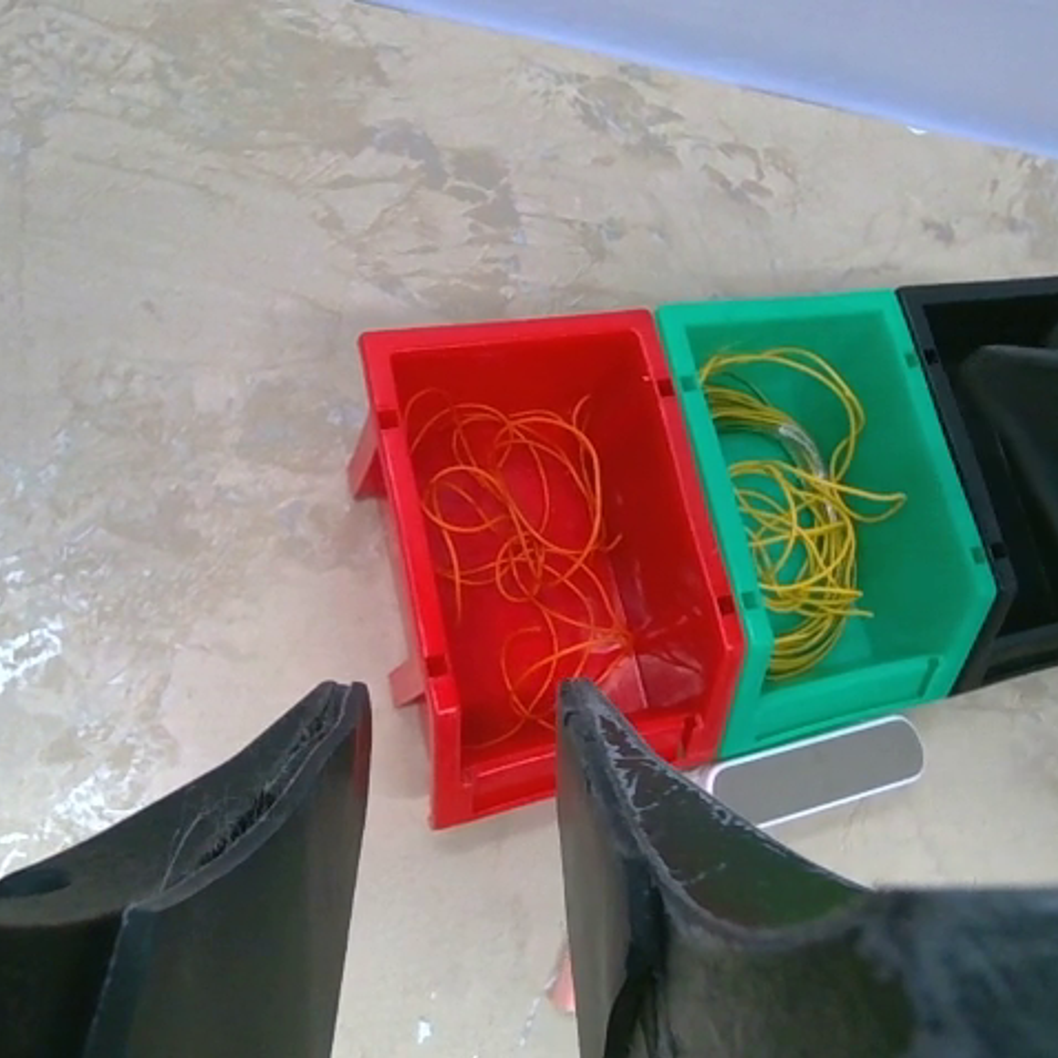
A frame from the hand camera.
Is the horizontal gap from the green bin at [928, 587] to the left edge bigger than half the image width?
yes
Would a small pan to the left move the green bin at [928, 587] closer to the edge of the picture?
yes
